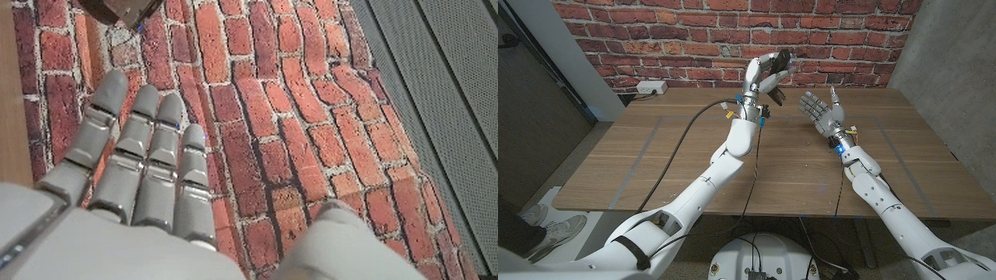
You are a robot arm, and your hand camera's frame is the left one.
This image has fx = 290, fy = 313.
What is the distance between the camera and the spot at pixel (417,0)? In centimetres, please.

Roughly 145.0cm from the viewpoint.

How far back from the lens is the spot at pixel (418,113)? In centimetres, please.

Close to 152.7cm.

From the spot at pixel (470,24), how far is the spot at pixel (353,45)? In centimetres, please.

Roughly 73.2cm.

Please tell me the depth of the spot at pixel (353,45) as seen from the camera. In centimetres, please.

Roughly 84.5cm.

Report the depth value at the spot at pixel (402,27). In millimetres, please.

The depth is 1525mm.

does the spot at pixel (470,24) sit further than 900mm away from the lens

yes

